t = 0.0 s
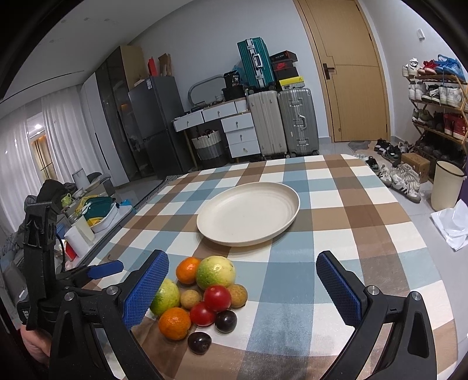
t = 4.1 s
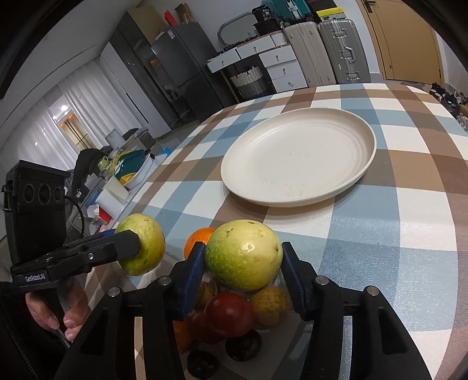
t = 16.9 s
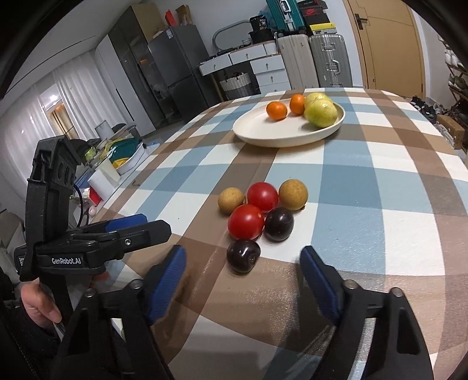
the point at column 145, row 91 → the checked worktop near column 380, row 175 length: 3.654m
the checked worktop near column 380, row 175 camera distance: 0.176m
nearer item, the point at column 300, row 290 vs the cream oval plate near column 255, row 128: the point at column 300, row 290
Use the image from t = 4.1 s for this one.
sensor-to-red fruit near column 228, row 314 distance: 0.096m
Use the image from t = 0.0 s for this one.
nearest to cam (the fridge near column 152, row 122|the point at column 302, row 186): the point at column 302, row 186
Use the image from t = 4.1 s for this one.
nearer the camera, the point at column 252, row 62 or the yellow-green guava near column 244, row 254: the yellow-green guava near column 244, row 254
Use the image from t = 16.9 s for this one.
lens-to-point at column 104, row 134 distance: 1.308m
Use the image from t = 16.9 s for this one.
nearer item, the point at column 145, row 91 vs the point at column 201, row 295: the point at column 201, row 295
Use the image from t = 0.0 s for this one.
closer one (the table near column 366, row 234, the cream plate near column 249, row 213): the table
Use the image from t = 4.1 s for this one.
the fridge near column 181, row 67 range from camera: 1.898m
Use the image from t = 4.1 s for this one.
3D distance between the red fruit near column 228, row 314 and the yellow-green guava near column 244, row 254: 0.043m
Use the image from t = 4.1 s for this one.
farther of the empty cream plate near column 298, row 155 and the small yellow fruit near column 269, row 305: the empty cream plate
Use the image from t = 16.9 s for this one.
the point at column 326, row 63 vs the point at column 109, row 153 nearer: the point at column 109, row 153
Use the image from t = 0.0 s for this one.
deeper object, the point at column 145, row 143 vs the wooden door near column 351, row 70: the point at column 145, row 143
